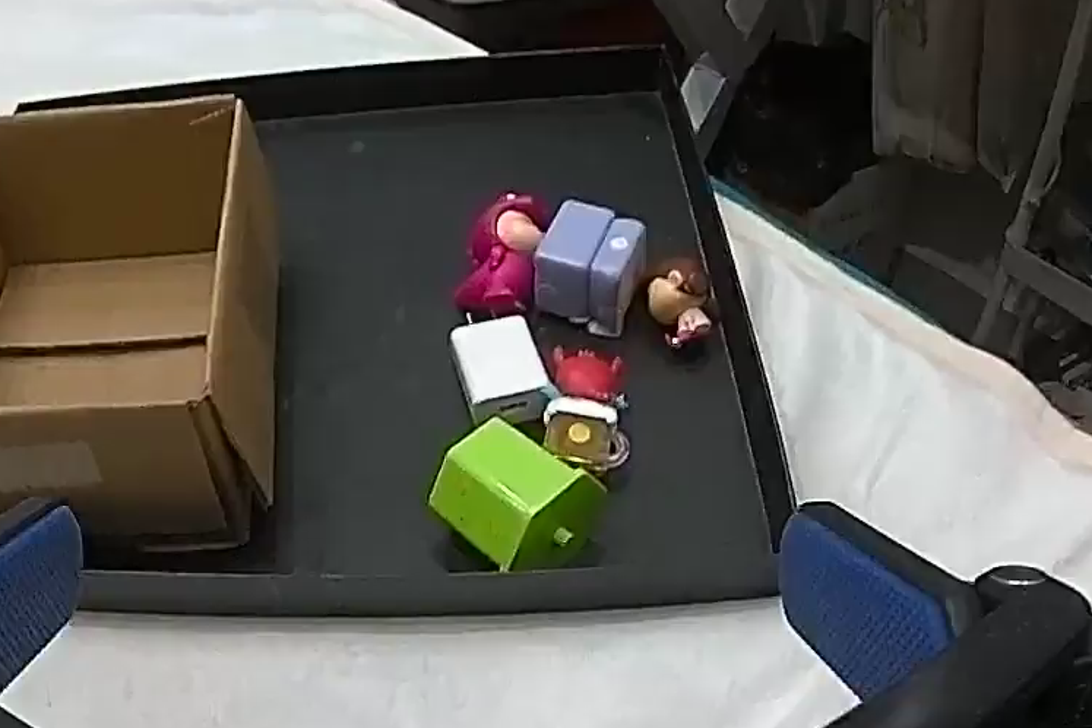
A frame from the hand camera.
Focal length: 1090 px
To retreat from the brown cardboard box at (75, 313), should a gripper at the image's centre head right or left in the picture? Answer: right
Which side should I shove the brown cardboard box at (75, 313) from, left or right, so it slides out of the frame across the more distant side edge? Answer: left
